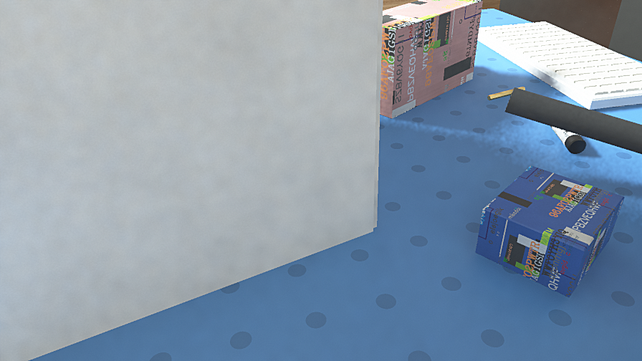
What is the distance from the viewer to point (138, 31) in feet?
0.738

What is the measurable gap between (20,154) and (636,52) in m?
1.167

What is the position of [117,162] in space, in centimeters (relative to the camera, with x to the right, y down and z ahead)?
(-10.6, -0.9, 25.0)

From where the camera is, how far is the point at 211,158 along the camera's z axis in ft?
0.899

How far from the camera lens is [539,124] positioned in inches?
19.95

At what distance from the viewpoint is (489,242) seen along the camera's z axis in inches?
12.95

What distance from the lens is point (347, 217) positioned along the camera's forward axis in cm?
34.7

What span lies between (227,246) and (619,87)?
487mm

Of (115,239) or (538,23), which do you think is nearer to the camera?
(115,239)

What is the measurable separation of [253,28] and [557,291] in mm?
247

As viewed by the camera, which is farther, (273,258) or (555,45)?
(555,45)

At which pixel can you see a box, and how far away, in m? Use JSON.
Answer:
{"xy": [426, 51], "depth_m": 0.531}

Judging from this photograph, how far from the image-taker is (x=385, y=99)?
1.732 feet

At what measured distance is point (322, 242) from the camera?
348mm

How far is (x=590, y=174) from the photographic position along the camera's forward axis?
16.63 inches

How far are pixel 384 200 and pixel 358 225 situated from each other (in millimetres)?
53

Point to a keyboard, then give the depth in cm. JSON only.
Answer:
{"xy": [569, 64], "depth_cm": 60.9}

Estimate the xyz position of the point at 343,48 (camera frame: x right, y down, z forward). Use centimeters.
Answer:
(1.3, -7.8, 28.1)

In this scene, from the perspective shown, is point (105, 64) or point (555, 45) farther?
point (555, 45)
